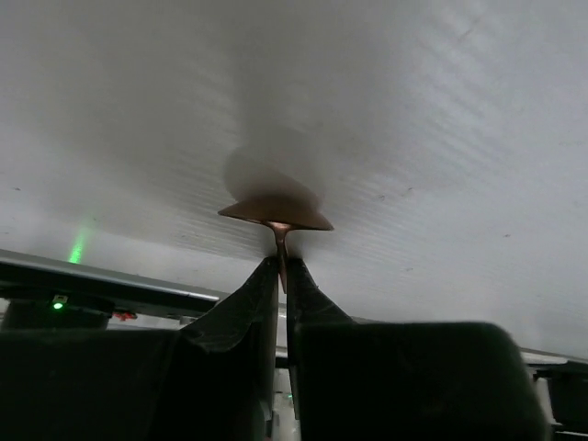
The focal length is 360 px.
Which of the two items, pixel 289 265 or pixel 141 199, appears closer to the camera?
pixel 141 199

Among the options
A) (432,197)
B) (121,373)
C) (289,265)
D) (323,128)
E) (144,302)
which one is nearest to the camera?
(121,373)

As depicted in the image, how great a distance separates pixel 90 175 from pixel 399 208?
80mm

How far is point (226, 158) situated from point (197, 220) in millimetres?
44

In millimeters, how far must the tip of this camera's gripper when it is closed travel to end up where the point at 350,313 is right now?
128

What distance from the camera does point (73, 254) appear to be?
0.598 feet

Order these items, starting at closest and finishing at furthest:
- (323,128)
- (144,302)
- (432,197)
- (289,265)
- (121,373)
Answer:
1. (121,373)
2. (323,128)
3. (432,197)
4. (289,265)
5. (144,302)

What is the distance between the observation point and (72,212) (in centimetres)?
12.2

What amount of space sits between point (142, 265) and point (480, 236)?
15.9cm

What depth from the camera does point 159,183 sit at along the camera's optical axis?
0.305 feet

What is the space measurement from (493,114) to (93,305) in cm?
26.2

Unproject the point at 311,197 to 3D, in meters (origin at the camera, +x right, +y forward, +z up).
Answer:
(0.004, 0.091, 0.007)

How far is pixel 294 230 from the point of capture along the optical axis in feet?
0.365

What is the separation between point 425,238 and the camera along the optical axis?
0.109 meters

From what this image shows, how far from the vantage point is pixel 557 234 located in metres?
0.095

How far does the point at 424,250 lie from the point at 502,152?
0.192 ft

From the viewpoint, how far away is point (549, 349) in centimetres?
33.8

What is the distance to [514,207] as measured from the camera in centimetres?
8.4

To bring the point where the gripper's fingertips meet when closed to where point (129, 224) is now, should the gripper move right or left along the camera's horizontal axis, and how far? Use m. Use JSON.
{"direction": "left", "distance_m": 0.054}

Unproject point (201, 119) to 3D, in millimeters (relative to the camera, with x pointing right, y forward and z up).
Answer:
(-17, 66, 19)

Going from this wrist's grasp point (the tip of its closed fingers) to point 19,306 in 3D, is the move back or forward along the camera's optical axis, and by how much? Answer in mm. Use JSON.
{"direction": "forward", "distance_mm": 78}

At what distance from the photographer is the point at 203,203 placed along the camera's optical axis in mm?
102

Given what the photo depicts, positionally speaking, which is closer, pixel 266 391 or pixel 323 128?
pixel 323 128

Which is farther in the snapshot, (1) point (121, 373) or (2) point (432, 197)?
(2) point (432, 197)

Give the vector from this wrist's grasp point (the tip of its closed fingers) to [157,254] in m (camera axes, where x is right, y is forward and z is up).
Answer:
(-0.057, 0.013, 0.003)

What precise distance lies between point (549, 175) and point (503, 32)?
0.039m

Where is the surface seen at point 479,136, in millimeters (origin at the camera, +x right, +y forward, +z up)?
(31, 62, 15)
